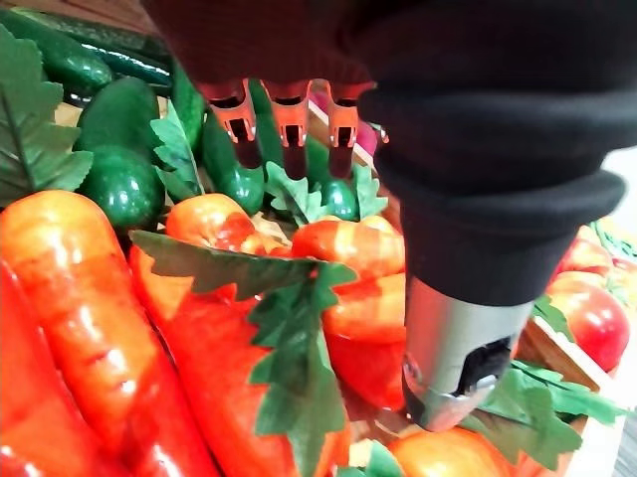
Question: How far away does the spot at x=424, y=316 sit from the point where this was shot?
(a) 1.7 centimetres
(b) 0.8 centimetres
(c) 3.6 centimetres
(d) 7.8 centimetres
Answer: d

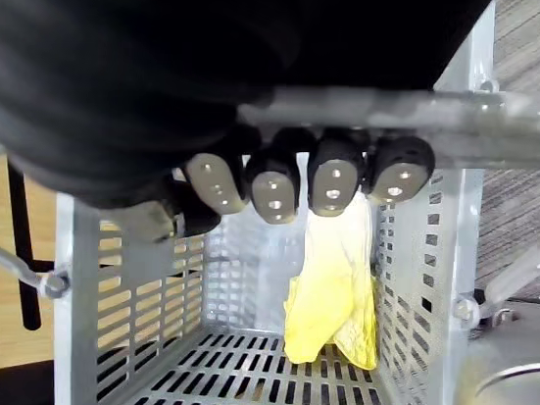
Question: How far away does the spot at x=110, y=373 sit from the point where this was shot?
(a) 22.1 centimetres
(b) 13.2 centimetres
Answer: a

